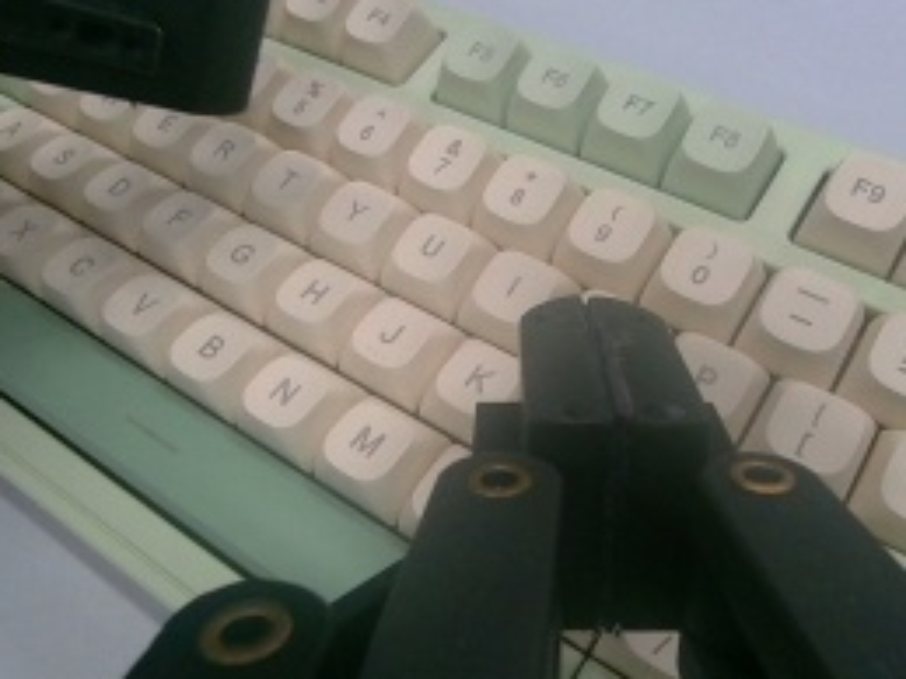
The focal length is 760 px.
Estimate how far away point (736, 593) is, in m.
0.06
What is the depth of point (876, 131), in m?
0.20
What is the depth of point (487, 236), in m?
0.15
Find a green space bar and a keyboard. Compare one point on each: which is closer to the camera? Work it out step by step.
Green space bar: pixel (246, 502), depth ≈ 12.6 cm
Keyboard: pixel (208, 302), depth ≈ 14.9 cm
Compare the depths: 12.6 < 14.9
Answer: green space bar
